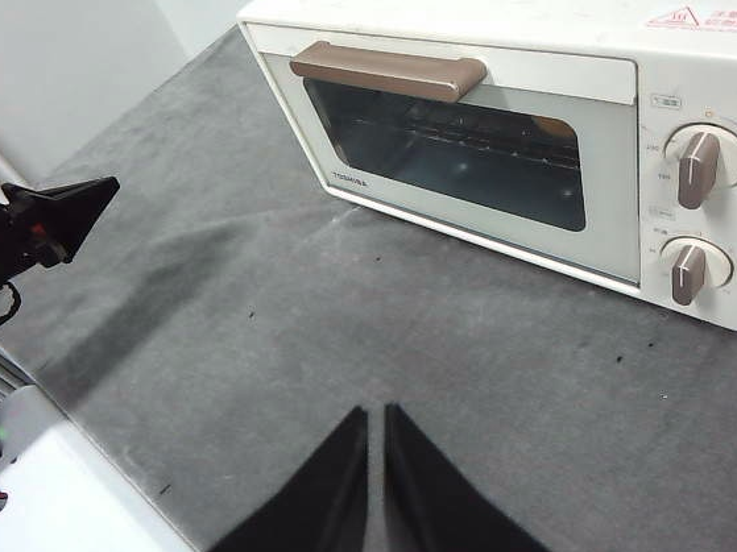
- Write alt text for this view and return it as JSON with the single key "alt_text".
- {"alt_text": "A white toaster oven with its door closed on a grey surface, seen from above a dark gripper."}
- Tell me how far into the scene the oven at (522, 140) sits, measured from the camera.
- 349 millimetres
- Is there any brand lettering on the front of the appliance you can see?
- Yes, there is.
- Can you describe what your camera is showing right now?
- A white Toshiba toaster oven with a brown handle and two brown knobs sits on a grey surface, with dark gripper fingers at the bottom edge and part of a black device at the left.
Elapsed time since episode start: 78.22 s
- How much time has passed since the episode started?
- 78.22 seconds have passed since the episode started.
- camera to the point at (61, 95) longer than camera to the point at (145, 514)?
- Yes
